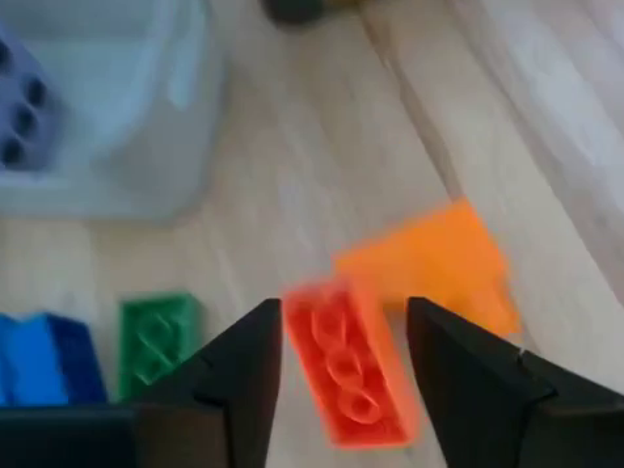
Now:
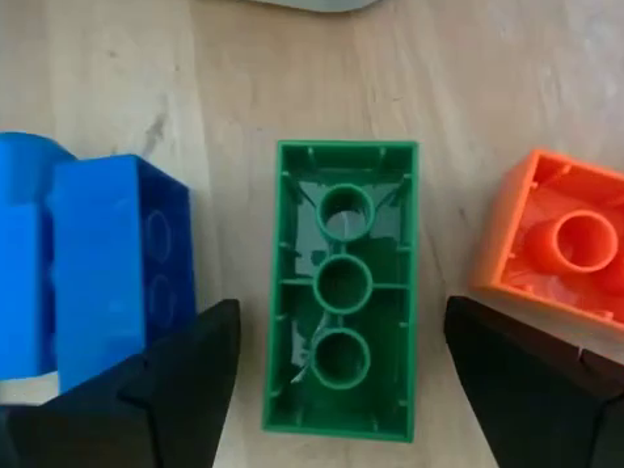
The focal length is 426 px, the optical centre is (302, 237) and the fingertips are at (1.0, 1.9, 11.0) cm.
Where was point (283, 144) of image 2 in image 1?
[125, 304]
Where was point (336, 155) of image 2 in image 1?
[151, 306]
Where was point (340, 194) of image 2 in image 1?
[155, 325]
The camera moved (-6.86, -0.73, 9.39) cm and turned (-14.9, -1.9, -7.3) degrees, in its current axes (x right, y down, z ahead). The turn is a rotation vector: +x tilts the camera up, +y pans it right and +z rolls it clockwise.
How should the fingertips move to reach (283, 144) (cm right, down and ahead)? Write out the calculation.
Match in image 1: (125, 304)
Lens distortion: small
Without the rotation = (125, 304) rotated by (14.9, 1.9, 7.3) degrees = (141, 171)
Disparity in x = 141 - 283 = -142 px
Pixels from centre = 141 - 302 = -161 px
Depth = (focal length * move right - pixels from centre * move ahead) / disparity = (426 * (-6.86) - (-161) * 9.39) / (-142) = (-2922.36 - (-1511.79)) / (-142) = -1410.57 / (-142) = 9.9 cm
Right of the camera = (x - centre x) * depth / focal length = (283 - 302) * 9.9 / 426 = -0.4 cm
Down from the camera = (y - centre y) * depth / focal length = (144 - 237) * 9.9 / 426 = -2.2 cm
Offset = (right, down, depth) - fingertips = (-0.4, -2.2, 9.9) - (1.0, 1.9, 11.0) = (-1.4, -4.1, -1.1) cm
Between the fingers? no
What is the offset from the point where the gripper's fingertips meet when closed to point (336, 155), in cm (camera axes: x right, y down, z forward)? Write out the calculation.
Match in image 1: (151, 306)
Lens distortion: small
Without the rotation = (151, 306) rotated by (14.9, 1.9, 7.3) degrees = (167, 176)
Disparity in x = 167 - 336 = -169 px
Pixels from centre = 167 - 302 = -135 px
Depth = (focal length * move right - pixels from centre * move ahead) / disparity = (426 * (-6.86) - (-135) * 9.39) / (-169) = (-2922.36 - (-1267.65)) / (-169) = -1654.71 / (-169) = 9.8 cm
Right of the camera = (x - centre x) * depth / focal length = (336 - 302) * 9.8 / 426 = 0.8 cm
Down from the camera = (y - centre y) * depth / focal length = (155 - 237) * 9.8 / 426 = -1.9 cm
Offset = (right, down, depth) - fingertips = (0.8, -1.9, 9.8) - (1.0, 1.9, 11.0) = (-0.2, -3.8, -1.2) cm
Between the fingers? no
